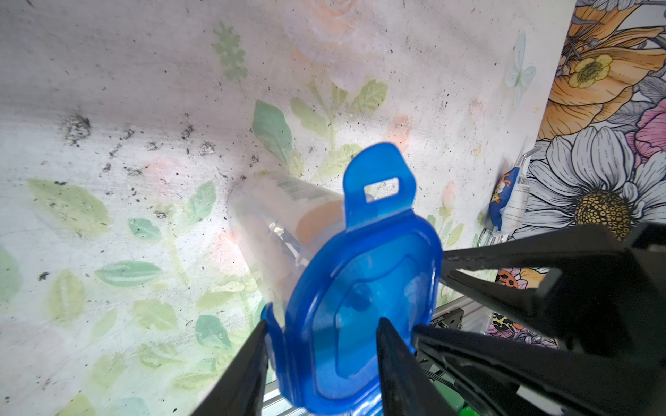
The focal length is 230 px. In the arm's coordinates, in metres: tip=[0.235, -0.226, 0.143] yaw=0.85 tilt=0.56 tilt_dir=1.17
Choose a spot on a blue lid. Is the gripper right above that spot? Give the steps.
Blue lid: at (359, 284)
Where the gripper would land: (326, 333)
Error right in the image ≈ 0.013 m
Error up in the image ≈ 0.020 m
Image right, in the arm's axes = (cos(yaw), sin(yaw)) = (cos(0.85), sin(0.85)) = (0.660, 0.751)
Image up, in the arm's axes = (-sin(yaw), cos(yaw)) = (-0.751, 0.660)
Move = error right × image right + error up × image up = 0.013 × (0.660, 0.751) + 0.020 × (-0.751, 0.660) = (-0.006, 0.023) m
Goal = tip + move = (0.235, -0.226) + (-0.006, 0.023) = (0.229, -0.203) m
Length of the move = √((-0.006)² + 0.023²) = 0.024 m
Lined up (within 0.02 m)? 0.024 ≥ 0.02, so no
